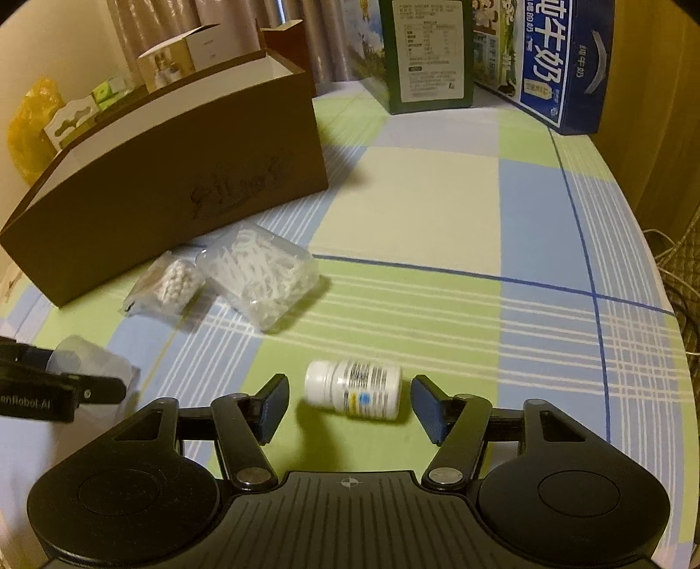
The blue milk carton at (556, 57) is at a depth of 10 inches.
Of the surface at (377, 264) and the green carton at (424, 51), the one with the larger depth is the green carton at (424, 51).
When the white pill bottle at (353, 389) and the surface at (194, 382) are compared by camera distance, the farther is the surface at (194, 382).
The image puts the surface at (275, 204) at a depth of 12 inches.
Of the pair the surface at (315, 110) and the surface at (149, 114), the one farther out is the surface at (315, 110).
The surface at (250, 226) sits 10 inches from the camera.
